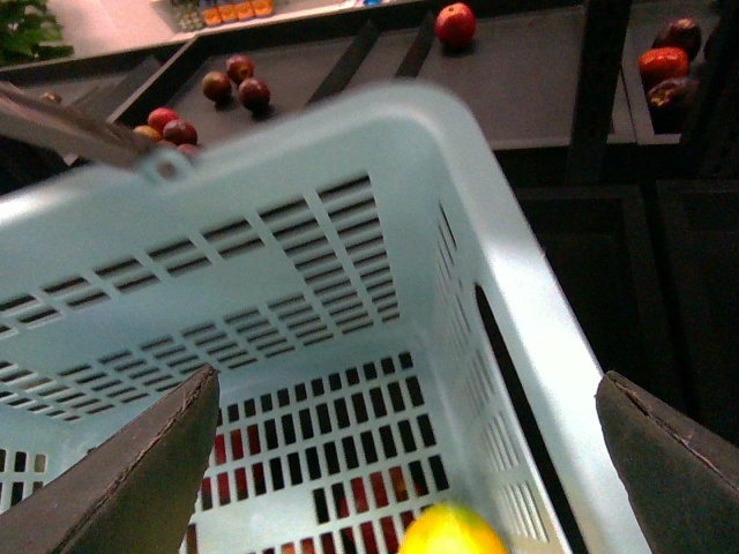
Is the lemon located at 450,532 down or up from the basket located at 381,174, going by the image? down
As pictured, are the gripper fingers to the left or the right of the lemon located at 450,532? left
